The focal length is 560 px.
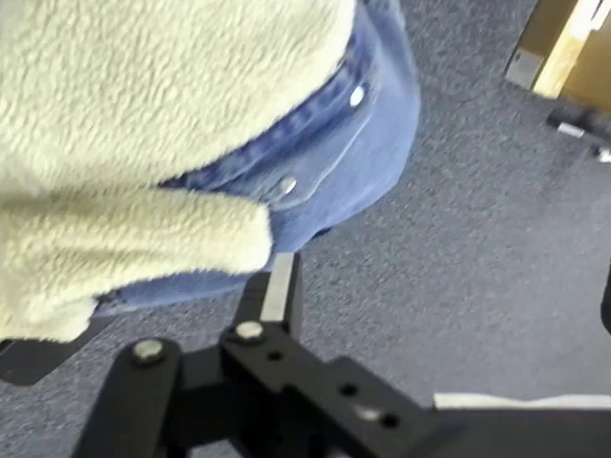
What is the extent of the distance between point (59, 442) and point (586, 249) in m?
2.597

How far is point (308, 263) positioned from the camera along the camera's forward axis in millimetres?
1942

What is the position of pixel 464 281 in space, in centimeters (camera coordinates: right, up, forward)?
(72.1, -23.9, 249.1)

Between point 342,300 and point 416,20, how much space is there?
1052mm

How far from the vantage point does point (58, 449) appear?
1.841 meters

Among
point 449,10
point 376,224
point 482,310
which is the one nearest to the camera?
point 449,10

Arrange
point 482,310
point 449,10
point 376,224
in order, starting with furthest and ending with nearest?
point 482,310, point 376,224, point 449,10

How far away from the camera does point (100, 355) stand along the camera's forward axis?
172.0cm

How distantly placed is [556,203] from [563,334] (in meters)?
1.202

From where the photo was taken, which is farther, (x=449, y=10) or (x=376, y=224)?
(x=376, y=224)

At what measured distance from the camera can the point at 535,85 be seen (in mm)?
1813

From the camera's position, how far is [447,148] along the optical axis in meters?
1.972

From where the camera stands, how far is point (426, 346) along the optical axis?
8.625ft

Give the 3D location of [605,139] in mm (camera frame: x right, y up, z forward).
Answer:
(1186, 353, 2112)

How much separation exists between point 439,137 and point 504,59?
34.9 centimetres

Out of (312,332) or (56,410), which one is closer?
(56,410)

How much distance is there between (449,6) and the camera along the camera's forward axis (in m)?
1.640

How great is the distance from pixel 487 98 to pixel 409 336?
1123 millimetres

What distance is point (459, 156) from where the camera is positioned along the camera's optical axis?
202.8 cm

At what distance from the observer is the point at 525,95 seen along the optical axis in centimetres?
202.4

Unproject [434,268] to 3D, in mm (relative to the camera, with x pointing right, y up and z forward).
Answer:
(544, -163, 2322)

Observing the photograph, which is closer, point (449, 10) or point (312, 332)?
point (449, 10)

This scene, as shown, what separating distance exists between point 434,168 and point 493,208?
47.2cm
